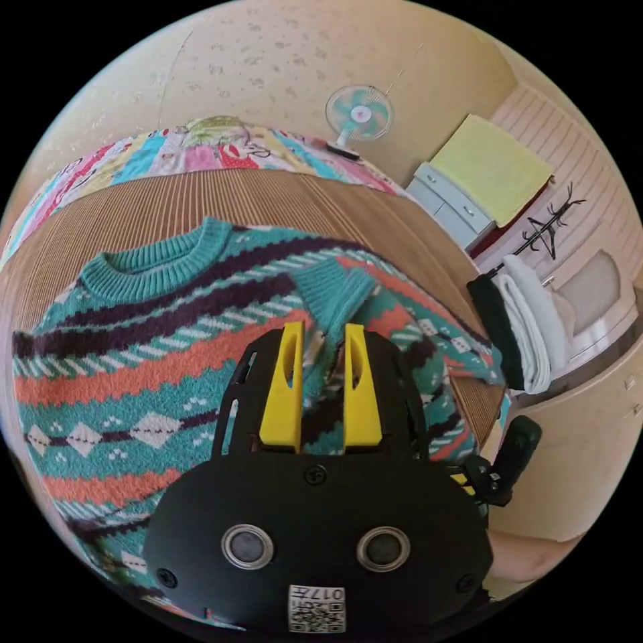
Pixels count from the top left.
Quick one: depth of the spot at x=218, y=173?
[a] 40.0cm
[b] 26.6cm
[a]
Quick one: depth of the spot at x=416, y=189?
[a] 390.4cm
[b] 254.9cm
[c] 166.3cm
[d] 598.2cm
[c]
Quick one: depth of the spot at x=428, y=325?
[a] 35.3cm
[b] 16.7cm
[a]
Quick one: depth of the spot at x=344, y=207?
[a] 10.7cm
[b] 51.0cm
[c] 23.4cm
[b]
